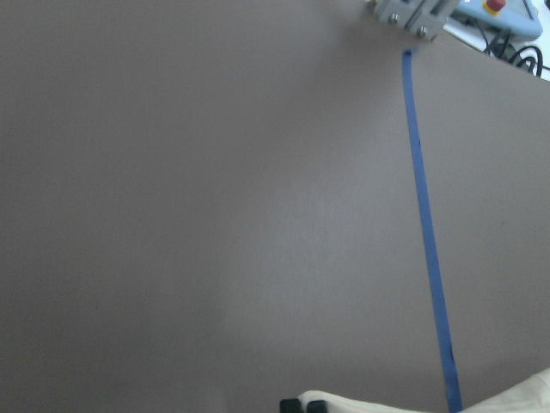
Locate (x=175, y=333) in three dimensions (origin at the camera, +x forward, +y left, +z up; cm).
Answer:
(19.1, 4.8, -5.9)

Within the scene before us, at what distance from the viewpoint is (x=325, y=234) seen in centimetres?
24.9

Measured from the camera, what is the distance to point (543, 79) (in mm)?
454

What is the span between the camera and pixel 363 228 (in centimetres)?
26.1

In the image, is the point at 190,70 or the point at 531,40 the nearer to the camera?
the point at 190,70

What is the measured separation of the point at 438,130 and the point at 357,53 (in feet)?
0.316

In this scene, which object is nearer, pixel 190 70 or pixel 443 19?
pixel 190 70

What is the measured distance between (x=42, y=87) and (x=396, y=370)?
0.256m

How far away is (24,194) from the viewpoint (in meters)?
0.197

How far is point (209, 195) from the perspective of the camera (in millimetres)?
233

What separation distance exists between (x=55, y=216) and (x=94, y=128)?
0.058m

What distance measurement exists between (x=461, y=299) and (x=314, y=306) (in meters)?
0.107

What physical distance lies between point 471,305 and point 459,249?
4.0cm

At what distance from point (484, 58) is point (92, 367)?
45.6 cm

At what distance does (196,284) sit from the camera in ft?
0.675

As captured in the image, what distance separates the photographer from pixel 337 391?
0.204 metres

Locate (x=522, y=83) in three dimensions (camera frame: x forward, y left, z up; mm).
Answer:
(431, -267, 135)

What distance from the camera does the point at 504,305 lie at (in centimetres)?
27.3

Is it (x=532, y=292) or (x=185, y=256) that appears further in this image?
(x=532, y=292)

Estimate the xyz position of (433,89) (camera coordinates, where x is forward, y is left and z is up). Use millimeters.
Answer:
(365, -145, 110)

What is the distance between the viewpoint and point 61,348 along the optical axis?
0.565 feet

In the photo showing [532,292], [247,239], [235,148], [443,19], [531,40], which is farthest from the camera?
[531,40]

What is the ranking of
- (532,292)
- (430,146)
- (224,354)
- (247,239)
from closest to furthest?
(224,354), (247,239), (532,292), (430,146)
